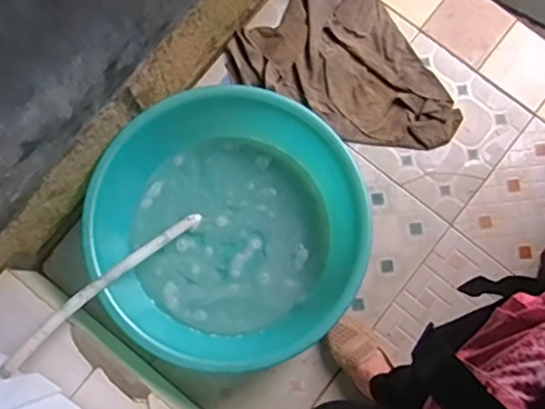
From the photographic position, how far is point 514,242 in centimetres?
128.4

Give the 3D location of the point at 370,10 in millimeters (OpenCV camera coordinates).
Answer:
(214, -423, 1338)

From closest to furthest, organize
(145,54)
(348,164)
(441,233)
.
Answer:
(145,54)
(348,164)
(441,233)

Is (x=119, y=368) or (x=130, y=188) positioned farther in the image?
(x=130, y=188)

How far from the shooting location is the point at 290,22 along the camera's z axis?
1338mm

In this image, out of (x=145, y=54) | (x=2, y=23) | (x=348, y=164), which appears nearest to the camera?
(x=2, y=23)

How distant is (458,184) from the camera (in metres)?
1.301

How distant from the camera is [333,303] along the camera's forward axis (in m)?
1.138

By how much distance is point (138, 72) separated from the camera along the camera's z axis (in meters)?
1.031

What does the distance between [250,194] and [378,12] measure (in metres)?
0.494

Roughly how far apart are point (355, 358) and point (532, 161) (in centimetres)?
56.6

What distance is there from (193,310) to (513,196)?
0.708m

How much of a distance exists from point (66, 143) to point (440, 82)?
2.618ft

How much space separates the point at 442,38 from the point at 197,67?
54.0cm

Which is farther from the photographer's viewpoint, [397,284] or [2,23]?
[397,284]

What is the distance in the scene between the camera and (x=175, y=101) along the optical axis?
117.6 cm

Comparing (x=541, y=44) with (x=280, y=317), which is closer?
(x=280, y=317)

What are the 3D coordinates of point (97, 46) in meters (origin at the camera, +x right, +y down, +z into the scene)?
(-0.248, -0.224, 0.853)

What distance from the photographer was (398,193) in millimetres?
1292

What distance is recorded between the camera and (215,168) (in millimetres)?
1262

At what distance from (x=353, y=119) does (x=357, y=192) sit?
22.0 centimetres

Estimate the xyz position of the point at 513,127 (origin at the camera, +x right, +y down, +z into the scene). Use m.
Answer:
(0.514, -0.163, 1.318)

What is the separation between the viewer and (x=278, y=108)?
45.52 inches
